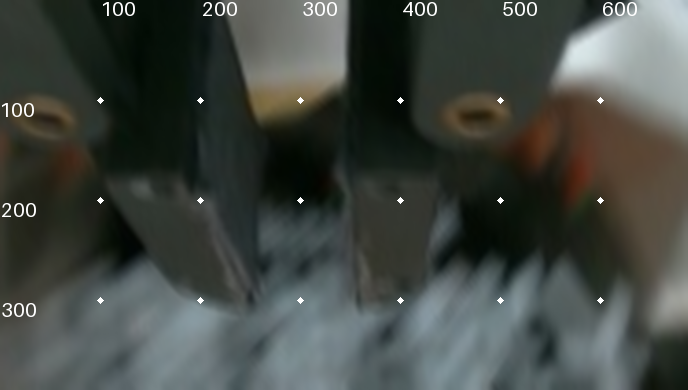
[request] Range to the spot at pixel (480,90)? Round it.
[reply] about 7 cm
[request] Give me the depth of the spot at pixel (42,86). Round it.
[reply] about 7 cm
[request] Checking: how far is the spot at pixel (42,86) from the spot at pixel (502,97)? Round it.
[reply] about 4 cm
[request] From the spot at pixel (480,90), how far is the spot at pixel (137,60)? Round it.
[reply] about 3 cm
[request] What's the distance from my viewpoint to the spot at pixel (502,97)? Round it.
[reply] about 7 cm
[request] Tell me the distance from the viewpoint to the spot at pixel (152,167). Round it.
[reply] about 8 cm
